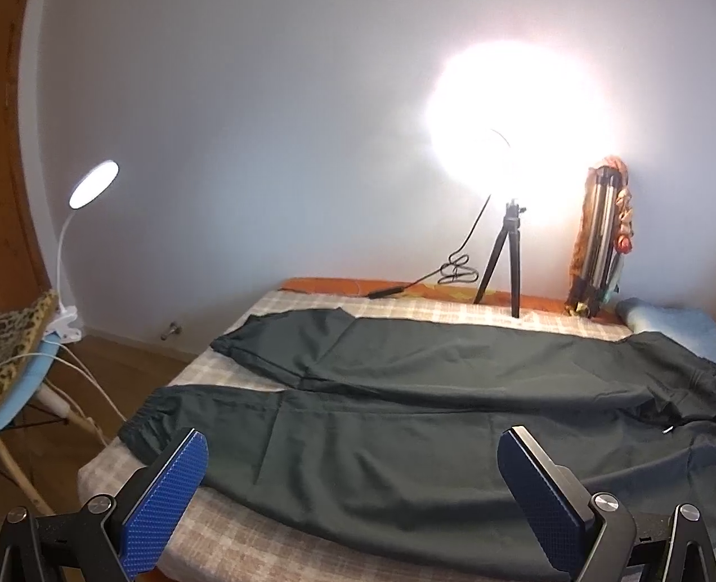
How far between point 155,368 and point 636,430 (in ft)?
4.552

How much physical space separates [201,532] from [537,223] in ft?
2.422

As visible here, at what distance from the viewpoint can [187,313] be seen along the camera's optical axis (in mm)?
1031

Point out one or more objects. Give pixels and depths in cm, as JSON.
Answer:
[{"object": "checked bed cover", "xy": [304, 575], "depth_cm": 22.5}]

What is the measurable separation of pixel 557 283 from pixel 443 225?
0.278 meters

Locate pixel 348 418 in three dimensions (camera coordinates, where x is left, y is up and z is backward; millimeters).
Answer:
(11, -150, -390)

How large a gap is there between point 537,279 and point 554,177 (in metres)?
0.220

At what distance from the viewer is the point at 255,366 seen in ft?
1.615

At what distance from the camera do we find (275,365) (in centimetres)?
48.3

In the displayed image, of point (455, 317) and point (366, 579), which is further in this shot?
point (455, 317)

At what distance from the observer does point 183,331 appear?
1.076 m

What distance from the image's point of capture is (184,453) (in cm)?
8.7

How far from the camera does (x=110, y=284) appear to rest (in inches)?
44.07

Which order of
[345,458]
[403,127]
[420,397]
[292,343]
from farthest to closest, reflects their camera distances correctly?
[403,127] → [292,343] → [420,397] → [345,458]

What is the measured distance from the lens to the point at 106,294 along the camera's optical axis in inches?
45.77

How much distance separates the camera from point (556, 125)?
1.718ft

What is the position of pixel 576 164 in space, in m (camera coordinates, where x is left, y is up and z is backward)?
(-0.422, 0.259, -0.544)

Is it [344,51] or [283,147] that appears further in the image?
[283,147]
